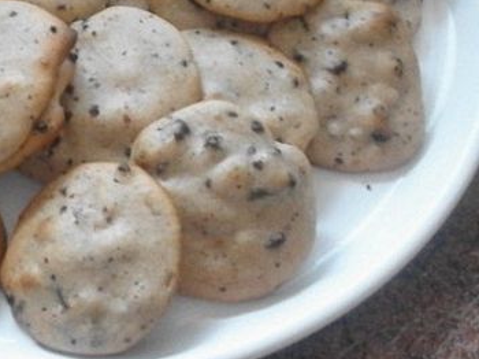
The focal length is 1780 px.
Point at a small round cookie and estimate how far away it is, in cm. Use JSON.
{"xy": [231, 199], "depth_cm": 49.7}
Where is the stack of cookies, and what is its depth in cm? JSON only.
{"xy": [47, 17], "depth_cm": 51.4}
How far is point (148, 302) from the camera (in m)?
0.486
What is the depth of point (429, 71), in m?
0.556
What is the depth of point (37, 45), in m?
0.506
